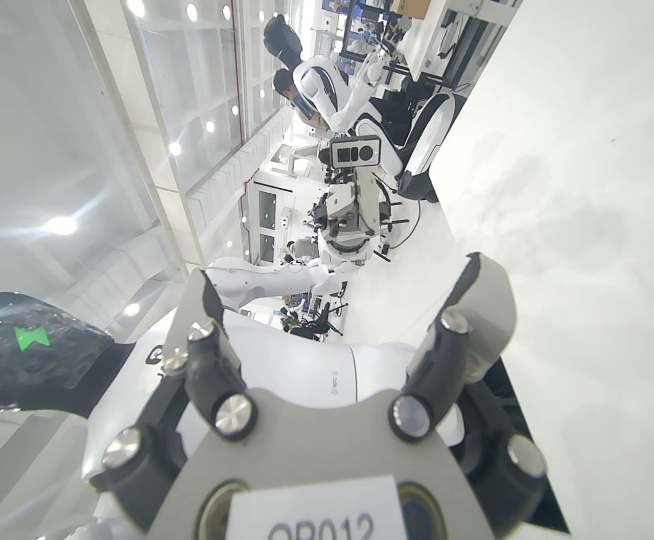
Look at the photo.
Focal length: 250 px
please estimate depth for the spot at pixel (305, 85)
[metres] Just the number. Answer: 1.40
Can you tell how far the spot at pixel (373, 297) is from the camera, in metres? Just the number. Answer: 3.17
Determine whether the spot at pixel (220, 20) is positioned farther from the camera than the spot at pixel (320, 386). Answer: Yes
Estimate the distance from the camera to the spot at pixel (251, 28). [metres] Just the number. Answer: 4.70
how far away is the spot at pixel (267, 225) from the camera in this shot
[metres] Just the number. Answer: 6.05
